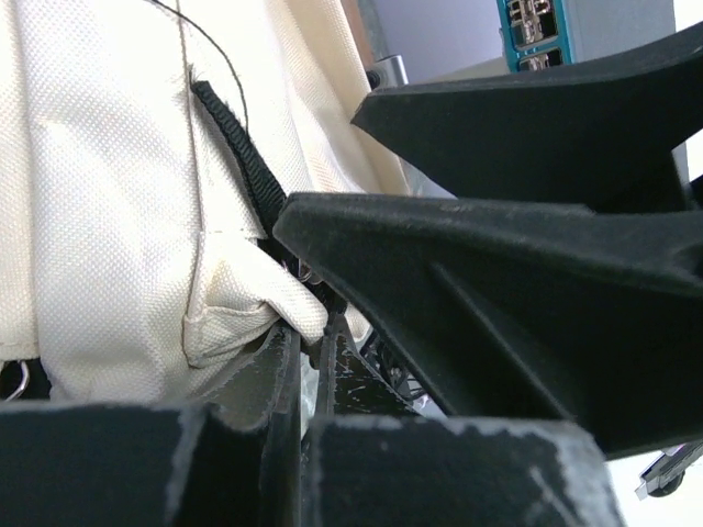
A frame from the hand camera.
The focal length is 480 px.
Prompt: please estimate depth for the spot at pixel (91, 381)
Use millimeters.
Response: About 109 mm.

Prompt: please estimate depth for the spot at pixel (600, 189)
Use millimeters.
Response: About 144 mm.

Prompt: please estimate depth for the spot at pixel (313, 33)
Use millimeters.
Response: About 166 mm.

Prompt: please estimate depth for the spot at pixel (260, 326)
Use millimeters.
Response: About 126 mm.

